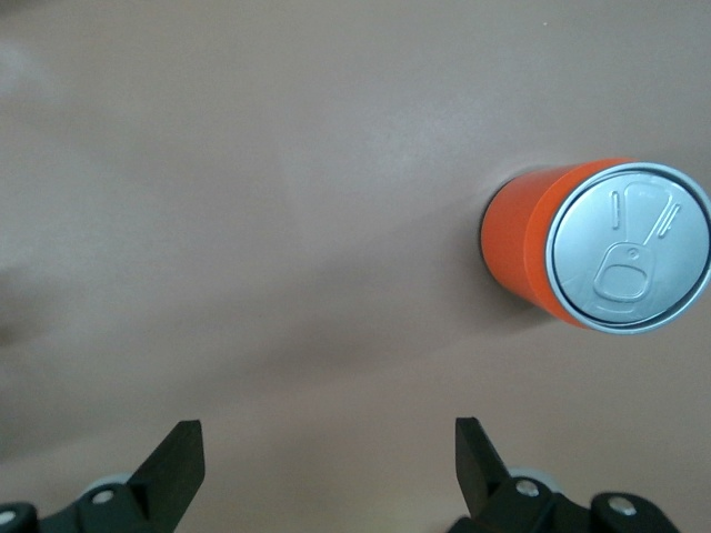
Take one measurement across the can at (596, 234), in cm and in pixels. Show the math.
Actual span: about 16.4 cm
Opposite edges: (596, 161), (596, 329)
Span in the image = 329 - 161 = 168 px
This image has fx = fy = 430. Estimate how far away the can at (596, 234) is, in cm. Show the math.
Distance = focal length * actual span / span in the image = 430 * 16.4 / 168 = 42.0 cm
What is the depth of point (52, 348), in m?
0.646
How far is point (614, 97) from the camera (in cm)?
57.3
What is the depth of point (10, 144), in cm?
60.0
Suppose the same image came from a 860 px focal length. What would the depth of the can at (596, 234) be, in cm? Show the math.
Distance = focal length * actual span / span in the image = 860 * 16.4 / 168 = 84.0 cm
